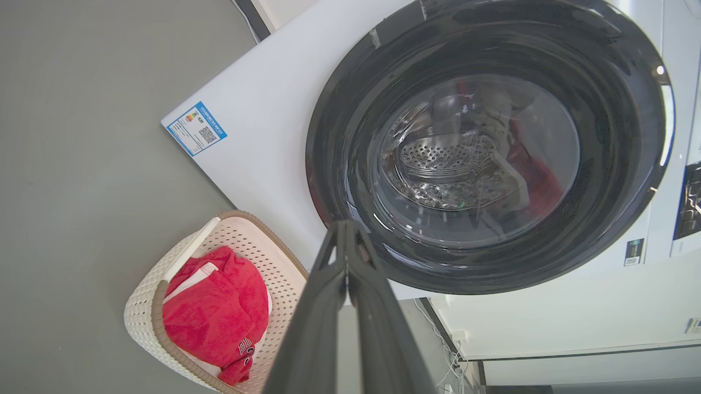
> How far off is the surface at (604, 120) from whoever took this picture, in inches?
13.1 inches
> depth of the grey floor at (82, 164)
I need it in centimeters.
44.8 centimeters
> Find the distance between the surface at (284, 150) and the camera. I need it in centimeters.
53.2 centimeters
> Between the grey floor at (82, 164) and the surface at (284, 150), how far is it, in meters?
0.349 meters
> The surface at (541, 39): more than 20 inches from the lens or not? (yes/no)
No
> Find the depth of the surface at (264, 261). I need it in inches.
22.8 inches
